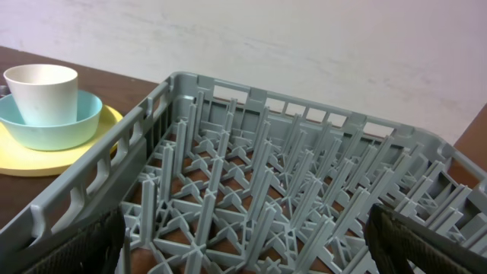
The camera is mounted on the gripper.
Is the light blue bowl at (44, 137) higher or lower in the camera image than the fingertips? Higher
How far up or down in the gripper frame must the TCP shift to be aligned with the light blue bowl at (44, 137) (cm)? Down by 5.5 centimeters
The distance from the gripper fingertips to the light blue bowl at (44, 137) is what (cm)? ~32.0 centimeters
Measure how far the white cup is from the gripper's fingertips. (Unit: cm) ~33.0 centimeters
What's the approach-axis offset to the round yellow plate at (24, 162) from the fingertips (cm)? ~18.4 centimeters
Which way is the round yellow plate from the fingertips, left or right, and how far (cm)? Left by 26.6 centimeters
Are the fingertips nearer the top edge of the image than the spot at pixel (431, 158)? No
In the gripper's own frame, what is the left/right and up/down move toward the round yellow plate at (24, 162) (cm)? Left by 26.6 centimeters, then down by 8.2 centimeters
